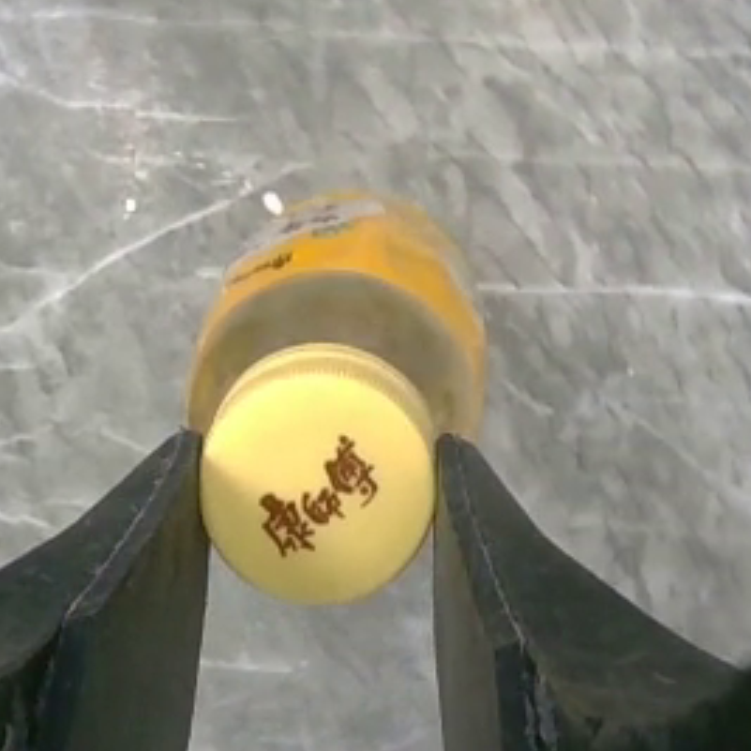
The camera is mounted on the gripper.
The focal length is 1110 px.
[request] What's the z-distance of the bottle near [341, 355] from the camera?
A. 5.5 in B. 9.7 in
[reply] A
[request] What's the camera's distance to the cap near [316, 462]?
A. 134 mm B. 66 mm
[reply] A
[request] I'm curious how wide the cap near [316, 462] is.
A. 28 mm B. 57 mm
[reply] A
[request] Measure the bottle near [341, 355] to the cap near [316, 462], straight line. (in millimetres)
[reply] 15 mm
